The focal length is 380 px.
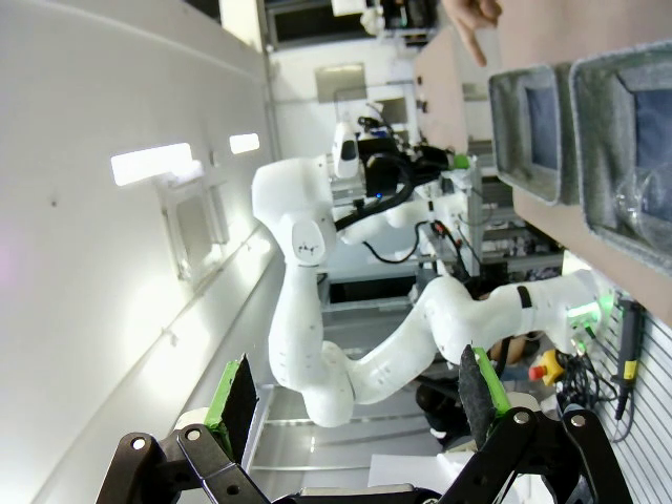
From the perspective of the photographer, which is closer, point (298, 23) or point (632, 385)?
point (632, 385)

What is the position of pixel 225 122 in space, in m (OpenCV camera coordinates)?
(-1.118, -1.446, 3.719)

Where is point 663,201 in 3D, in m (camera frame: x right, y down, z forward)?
(0.394, -0.072, 0.331)

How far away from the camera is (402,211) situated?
1.690 meters

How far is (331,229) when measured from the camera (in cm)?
60.3

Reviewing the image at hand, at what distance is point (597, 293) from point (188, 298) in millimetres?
2583

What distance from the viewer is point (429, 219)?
1813 millimetres

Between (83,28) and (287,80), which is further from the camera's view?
(287,80)

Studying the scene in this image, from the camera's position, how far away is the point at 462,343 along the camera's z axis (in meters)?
0.715

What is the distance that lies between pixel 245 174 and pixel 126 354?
8.903ft

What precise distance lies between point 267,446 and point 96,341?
259.6cm

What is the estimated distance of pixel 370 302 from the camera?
5619mm

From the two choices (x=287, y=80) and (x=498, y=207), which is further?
(x=287, y=80)

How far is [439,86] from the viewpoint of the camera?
70.04 inches

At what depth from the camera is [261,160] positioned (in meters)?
4.881

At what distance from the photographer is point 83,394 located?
1.523 m

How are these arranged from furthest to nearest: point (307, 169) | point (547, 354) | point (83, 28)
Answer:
point (83, 28) → point (547, 354) → point (307, 169)

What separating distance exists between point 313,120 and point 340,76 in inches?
31.89

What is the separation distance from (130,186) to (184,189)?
0.699 metres

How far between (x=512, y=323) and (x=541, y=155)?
0.350m

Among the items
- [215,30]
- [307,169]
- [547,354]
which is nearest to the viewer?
[307,169]

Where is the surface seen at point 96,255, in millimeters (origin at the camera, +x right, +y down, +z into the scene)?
(-1249, -31, 1767)

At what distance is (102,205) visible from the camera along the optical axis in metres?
1.849
